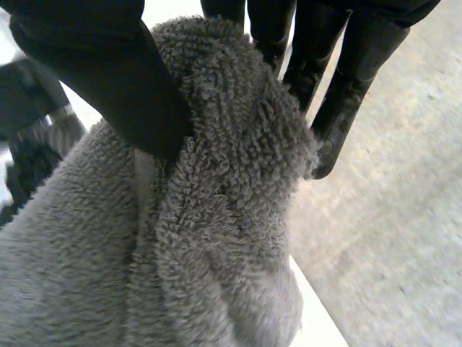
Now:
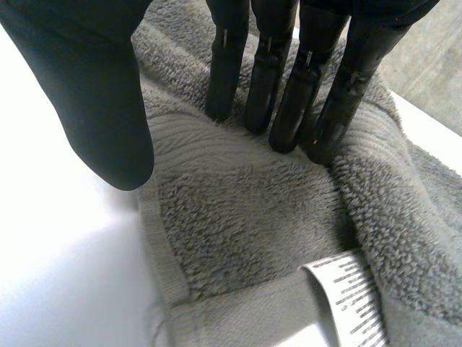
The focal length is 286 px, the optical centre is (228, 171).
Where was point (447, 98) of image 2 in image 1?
[336, 293]
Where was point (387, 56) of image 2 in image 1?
[300, 235]
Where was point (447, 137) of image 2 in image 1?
[326, 333]
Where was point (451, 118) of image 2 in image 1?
[337, 312]
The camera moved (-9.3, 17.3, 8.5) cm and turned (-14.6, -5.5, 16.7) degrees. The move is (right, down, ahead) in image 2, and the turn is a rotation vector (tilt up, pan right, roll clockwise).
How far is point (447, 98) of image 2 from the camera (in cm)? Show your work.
Match in image 1: (336, 293)
Lens distortion: small
Corrected for the turn = (336, 293) rotated by (14.6, 5.5, -16.7) degrees = (381, 180)
Parallax in y = 180 - 98 = 82 px
Pixels from centre = 180 - 171 = 9 px
Depth = (focal length × move down - pixels from centre × move ahead) / parallax = (286 × 17.3 - 9 × 8.5) / 82 = (4947.8 - 76.5) / 82 = 4871.3 / 82 = 59.4 cm
